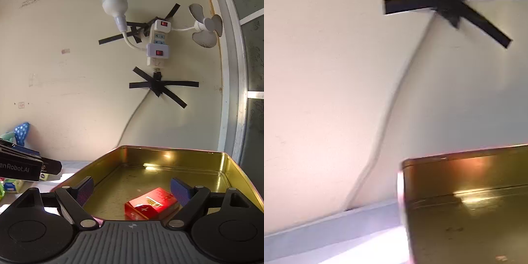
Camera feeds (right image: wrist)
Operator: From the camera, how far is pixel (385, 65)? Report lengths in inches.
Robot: 17.9 in
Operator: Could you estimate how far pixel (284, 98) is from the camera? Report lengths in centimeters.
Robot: 41.4 cm
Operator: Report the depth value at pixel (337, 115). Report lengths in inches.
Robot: 17.6 in
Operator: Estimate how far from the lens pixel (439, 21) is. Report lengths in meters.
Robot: 0.465 m
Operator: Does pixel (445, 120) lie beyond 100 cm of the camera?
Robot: no
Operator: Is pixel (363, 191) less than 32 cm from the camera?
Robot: no
